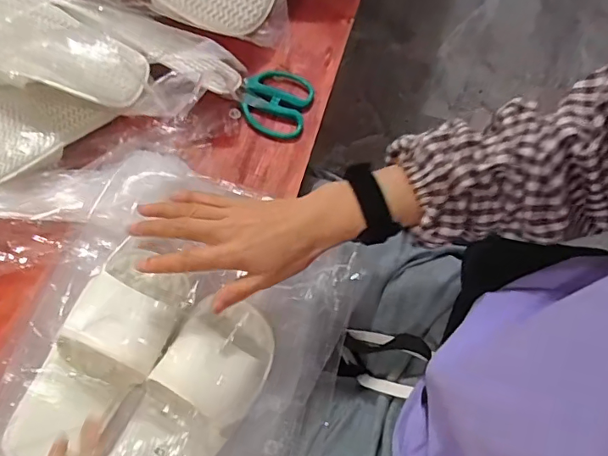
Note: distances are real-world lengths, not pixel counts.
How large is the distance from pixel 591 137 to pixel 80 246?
44.1 cm

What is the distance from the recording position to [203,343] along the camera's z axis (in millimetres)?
447

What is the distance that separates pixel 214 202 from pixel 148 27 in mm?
209

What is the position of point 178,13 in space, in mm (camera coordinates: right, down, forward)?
(-146, -239, 546)

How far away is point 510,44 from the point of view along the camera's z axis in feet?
4.30

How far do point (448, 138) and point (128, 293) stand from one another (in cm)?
31.0

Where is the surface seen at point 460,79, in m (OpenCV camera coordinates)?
(0.363, -0.356, 1.293)

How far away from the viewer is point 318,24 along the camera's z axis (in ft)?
2.15

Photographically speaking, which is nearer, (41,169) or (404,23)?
(41,169)

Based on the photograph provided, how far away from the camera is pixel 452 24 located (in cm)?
136.1

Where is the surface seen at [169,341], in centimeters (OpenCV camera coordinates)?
(-12.9, 10.8, 44.0)

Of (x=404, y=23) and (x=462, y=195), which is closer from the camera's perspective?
(x=462, y=195)

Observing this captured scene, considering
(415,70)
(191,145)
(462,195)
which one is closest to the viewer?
(462,195)

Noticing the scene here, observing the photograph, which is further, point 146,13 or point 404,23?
point 404,23

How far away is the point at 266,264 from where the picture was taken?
0.42m

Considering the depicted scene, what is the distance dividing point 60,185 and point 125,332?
18.0 cm

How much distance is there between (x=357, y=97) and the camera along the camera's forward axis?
1.22 m

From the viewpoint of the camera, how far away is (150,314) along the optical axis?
445 mm

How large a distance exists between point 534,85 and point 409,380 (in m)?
0.99

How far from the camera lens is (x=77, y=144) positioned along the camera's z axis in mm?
509

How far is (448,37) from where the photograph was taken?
4.416 ft

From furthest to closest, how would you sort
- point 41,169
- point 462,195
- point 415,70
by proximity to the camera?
point 415,70 > point 41,169 > point 462,195

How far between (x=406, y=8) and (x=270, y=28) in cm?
87.1
